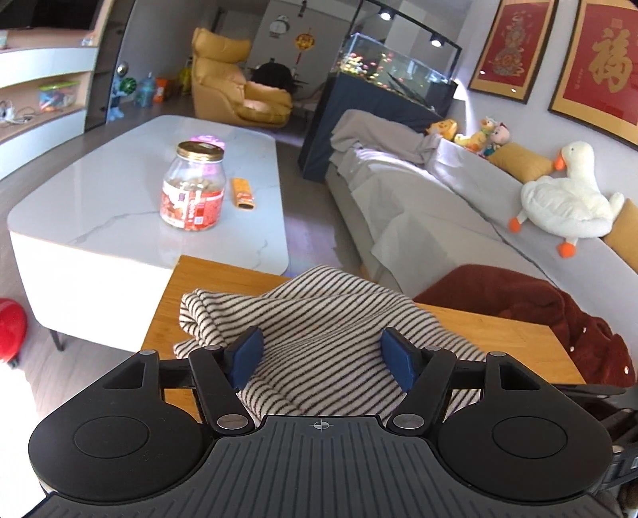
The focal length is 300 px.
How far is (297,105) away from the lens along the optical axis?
3.725m

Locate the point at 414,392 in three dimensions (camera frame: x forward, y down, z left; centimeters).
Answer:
(7.2, 3.5, -2.5)

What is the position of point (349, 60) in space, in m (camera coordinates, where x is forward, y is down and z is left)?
(1.768, -1.446, -0.206)

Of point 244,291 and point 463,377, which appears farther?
point 244,291

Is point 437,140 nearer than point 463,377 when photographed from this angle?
No

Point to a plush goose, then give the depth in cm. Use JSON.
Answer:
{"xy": [566, 203], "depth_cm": 86.9}

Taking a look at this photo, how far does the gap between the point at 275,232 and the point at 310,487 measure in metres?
0.566

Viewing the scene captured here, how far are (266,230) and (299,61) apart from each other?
5247mm

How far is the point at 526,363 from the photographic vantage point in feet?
0.993

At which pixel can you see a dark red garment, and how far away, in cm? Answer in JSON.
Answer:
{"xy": [538, 315], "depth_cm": 51.4}

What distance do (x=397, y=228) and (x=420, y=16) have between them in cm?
334.3

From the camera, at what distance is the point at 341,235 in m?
1.611

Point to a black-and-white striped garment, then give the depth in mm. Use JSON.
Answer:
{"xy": [319, 319], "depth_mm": 163}

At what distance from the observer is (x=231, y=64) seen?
1995mm

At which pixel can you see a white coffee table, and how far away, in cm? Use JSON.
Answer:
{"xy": [100, 207], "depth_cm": 44.7}

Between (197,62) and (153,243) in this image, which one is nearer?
(153,243)

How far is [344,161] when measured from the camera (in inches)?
66.17

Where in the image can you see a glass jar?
(193,187)

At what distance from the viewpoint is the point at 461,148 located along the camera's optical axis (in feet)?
5.377

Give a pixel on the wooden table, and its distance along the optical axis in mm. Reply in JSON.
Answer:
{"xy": [499, 331], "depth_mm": 342}

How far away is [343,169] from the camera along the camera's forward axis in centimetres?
167.8

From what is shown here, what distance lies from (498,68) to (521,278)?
1.874m

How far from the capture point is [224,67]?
192.6cm
